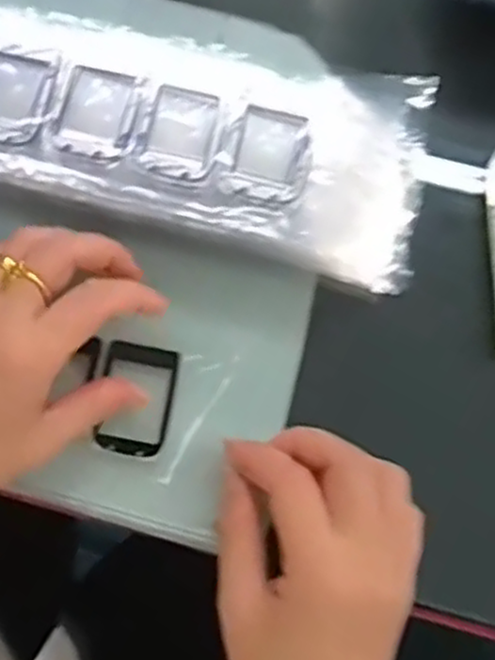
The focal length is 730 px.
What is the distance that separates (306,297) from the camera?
380 mm

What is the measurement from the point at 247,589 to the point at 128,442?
82 millimetres

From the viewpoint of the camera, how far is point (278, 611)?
12.29 inches

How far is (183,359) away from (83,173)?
0.340 ft

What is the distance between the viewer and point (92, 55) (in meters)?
0.320

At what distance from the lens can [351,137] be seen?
13.25 inches

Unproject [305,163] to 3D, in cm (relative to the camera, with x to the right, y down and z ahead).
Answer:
(2.5, -7.6, 32.6)

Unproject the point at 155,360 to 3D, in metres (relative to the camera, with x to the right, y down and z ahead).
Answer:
(-0.046, 0.013, 0.361)

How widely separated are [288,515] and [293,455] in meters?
0.033

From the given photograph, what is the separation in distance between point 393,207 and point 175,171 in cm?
10.5

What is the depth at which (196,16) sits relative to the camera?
39.5 cm

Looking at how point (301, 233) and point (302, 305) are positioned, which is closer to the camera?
point (301, 233)

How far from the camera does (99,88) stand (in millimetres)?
318

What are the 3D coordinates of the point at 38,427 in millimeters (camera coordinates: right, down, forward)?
(-92, 41, 321)

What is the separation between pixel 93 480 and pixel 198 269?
11.2 cm

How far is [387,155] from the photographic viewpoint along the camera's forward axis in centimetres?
34.3

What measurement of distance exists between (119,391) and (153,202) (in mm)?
91

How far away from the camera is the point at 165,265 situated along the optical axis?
36.4cm

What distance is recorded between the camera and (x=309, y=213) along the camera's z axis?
32.8 centimetres
